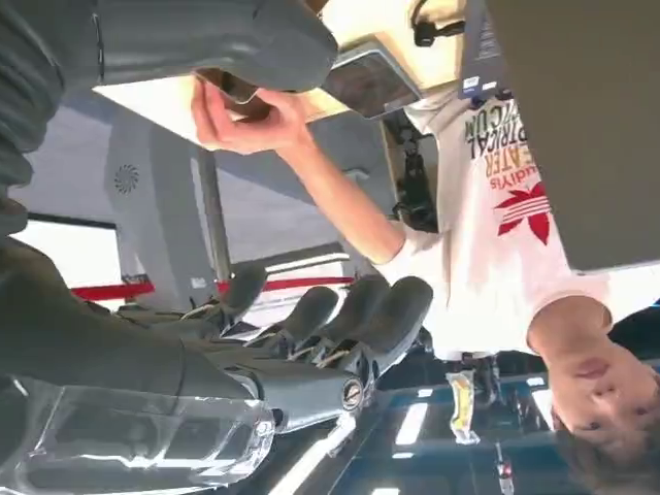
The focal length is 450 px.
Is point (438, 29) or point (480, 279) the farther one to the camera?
point (480, 279)

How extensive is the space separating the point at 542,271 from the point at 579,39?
1.522 feet

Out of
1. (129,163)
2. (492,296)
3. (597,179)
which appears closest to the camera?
(597,179)

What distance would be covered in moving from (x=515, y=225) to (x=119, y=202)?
1.074 metres

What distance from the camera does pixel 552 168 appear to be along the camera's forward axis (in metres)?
0.245

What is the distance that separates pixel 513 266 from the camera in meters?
0.690

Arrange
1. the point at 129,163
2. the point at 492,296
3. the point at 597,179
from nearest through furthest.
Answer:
the point at 597,179
the point at 492,296
the point at 129,163

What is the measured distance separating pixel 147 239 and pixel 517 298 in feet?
3.208

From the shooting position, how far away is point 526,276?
68.1cm

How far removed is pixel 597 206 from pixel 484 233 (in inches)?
19.41

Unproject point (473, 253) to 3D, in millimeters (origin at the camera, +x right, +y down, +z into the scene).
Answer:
(230, 9, 713)

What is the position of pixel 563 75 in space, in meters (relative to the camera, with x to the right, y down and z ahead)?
(0.140, -0.103, 0.267)

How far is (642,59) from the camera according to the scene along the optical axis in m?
0.255

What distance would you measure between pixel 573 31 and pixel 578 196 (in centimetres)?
11.8

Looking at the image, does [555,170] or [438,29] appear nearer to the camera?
[555,170]

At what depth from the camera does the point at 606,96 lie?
0.830 ft

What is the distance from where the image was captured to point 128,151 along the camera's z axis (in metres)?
1.272

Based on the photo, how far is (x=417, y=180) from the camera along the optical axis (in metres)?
2.066

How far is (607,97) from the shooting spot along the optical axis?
252 millimetres

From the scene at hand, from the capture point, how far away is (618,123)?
0.802ft

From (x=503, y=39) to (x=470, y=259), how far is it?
0.465m

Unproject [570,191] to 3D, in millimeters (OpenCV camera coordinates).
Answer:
(128, -30, 237)

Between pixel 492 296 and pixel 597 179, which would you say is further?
pixel 492 296
